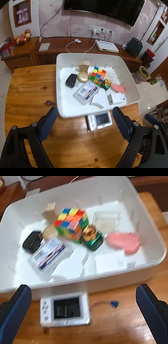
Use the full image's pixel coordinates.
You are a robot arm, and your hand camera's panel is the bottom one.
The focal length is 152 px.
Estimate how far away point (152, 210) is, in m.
0.34
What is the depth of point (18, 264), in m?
0.34
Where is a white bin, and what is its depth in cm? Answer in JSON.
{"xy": [77, 282], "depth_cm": 19.8}
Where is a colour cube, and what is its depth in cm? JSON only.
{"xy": [72, 224], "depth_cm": 29.5}
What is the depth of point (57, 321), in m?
0.22
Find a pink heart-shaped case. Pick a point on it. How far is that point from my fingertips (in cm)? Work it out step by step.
Where the fingertips would meet: at (85, 286), depth: about 12.9 cm
Pink heart-shaped case: at (123, 241), depth: about 28.7 cm
Ahead = object depth - fingertip depth = 28.7 - 12.9 = 15.8 cm
Right of the fingertips: about 7.6 cm
Down from the fingertips: about -4.2 cm
Total distance = sqrt(ahead^2 + right^2 + down^2) = sqrt(15.8^2 + 7.6^2 + (-4.2)^2) = 18.0 cm
